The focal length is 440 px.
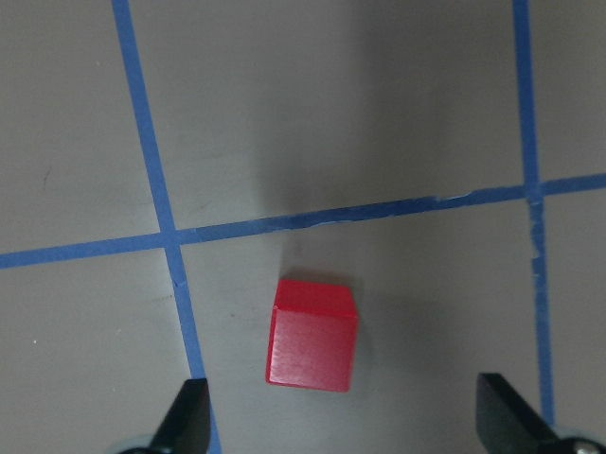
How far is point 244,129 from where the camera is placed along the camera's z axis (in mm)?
272

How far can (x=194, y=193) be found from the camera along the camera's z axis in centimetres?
28.0

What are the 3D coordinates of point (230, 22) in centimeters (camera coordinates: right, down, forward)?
(-4.4, -12.3, 26.0)

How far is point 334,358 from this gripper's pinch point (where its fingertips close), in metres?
0.09

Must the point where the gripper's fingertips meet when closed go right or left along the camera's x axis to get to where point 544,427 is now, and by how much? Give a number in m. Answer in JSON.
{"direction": "right", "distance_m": 0.048}

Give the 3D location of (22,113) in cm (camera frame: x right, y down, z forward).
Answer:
(-17.4, -7.1, 26.9)

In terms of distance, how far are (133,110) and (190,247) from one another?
92 millimetres

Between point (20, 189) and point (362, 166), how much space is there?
0.22m

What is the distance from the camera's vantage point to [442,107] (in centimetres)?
27.0

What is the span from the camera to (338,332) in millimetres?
246

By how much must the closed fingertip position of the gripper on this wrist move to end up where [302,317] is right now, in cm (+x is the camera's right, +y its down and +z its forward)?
(-1.4, -0.8, 8.3)

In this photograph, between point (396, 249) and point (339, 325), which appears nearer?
point (339, 325)

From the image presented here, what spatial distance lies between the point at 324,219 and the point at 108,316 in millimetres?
159

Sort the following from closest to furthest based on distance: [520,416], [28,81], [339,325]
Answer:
[520,416] < [339,325] < [28,81]

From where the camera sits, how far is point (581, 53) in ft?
0.87

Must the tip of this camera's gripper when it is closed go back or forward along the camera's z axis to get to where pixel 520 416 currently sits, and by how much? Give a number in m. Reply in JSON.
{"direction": "back", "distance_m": 0.044}

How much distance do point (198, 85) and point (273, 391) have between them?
0.687 feet

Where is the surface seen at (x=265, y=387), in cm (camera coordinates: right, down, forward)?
(-2.8, 11.1, 30.7)

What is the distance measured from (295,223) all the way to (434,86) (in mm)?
120

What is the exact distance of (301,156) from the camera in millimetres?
276

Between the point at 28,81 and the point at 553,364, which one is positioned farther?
the point at 553,364

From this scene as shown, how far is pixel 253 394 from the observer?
30.8cm

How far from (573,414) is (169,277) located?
11.78 inches

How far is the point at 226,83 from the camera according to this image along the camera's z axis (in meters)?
0.27

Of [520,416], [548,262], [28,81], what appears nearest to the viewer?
[520,416]

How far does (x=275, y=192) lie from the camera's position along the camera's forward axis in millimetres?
280

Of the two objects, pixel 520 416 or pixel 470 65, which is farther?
pixel 470 65
